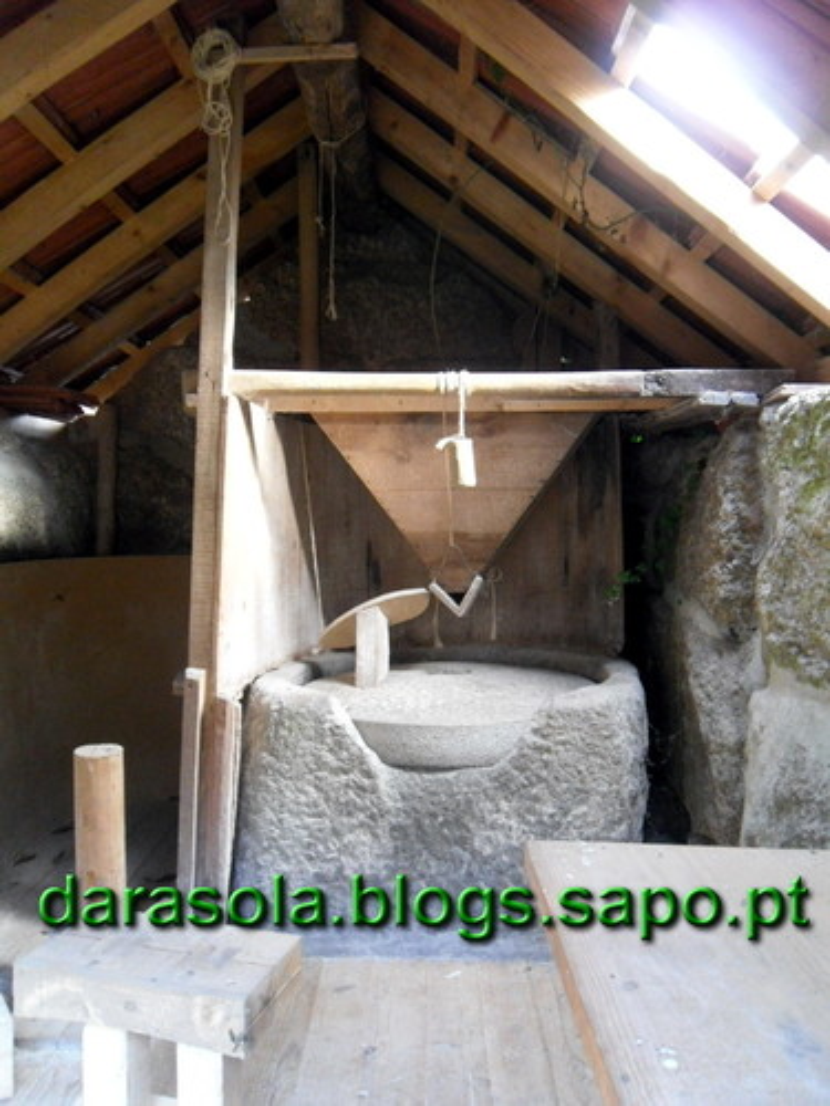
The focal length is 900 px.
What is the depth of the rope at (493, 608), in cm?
369.3
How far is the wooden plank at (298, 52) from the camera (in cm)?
286.3
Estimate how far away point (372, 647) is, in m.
3.678
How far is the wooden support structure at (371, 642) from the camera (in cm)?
372.4
